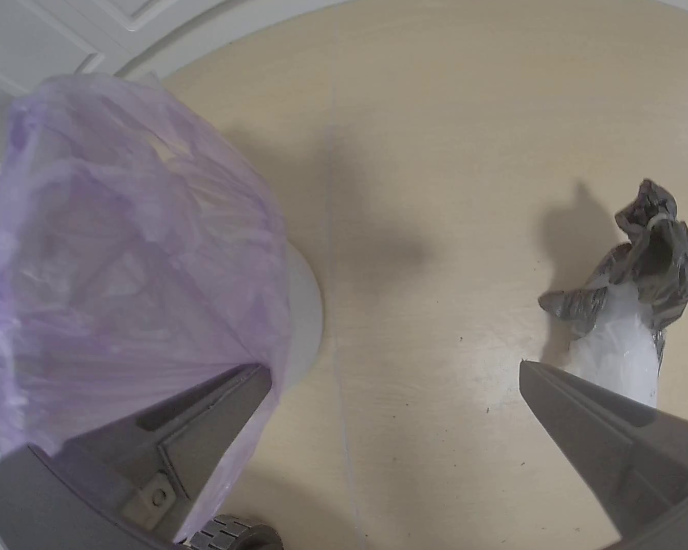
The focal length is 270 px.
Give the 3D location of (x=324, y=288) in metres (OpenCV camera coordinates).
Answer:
(-0.020, 0.014, 0.278)

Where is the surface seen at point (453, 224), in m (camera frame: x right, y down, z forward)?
(0.104, -0.047, 0.236)

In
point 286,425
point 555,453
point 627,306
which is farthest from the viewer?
point 286,425

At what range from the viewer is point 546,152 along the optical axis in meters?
0.203

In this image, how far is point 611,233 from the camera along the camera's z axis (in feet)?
0.585

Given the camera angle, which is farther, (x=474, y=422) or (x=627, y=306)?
(x=474, y=422)

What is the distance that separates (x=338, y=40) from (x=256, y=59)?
0.480 feet

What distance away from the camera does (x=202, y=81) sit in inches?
15.27

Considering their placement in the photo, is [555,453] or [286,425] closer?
[555,453]

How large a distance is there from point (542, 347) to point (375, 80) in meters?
0.349

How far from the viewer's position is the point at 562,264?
0.197 metres

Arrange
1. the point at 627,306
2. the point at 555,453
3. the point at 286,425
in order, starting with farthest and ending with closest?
1. the point at 286,425
2. the point at 555,453
3. the point at 627,306

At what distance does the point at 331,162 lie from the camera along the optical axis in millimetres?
284

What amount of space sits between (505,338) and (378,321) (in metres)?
0.120

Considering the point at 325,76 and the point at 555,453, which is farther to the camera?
the point at 325,76

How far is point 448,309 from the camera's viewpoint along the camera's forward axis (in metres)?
0.234

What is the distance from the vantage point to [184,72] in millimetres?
417

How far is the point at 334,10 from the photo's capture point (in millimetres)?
306

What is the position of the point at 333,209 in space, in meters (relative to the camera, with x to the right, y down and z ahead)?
(-0.012, -0.069, 0.279)

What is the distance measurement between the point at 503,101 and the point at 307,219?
0.841 feet

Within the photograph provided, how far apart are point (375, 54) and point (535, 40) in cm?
21.7

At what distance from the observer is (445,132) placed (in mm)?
241

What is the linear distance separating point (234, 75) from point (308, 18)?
0.512 ft
